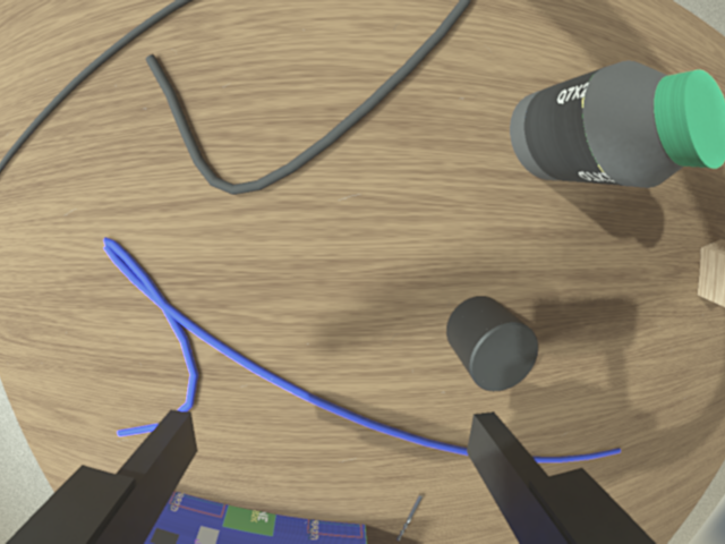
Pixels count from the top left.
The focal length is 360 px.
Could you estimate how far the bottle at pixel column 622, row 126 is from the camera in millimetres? 89 millimetres.
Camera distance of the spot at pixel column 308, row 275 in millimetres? 172 millimetres.
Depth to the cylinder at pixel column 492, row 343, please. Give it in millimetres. 145 millimetres.
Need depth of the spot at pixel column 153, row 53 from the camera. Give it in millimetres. 137 millimetres.
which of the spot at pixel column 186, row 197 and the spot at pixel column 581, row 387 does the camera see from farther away The spot at pixel column 581, row 387.
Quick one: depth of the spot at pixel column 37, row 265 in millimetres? 157 millimetres.
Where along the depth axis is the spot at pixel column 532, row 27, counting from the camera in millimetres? 147 millimetres.
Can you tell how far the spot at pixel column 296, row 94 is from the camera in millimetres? 150 millimetres.
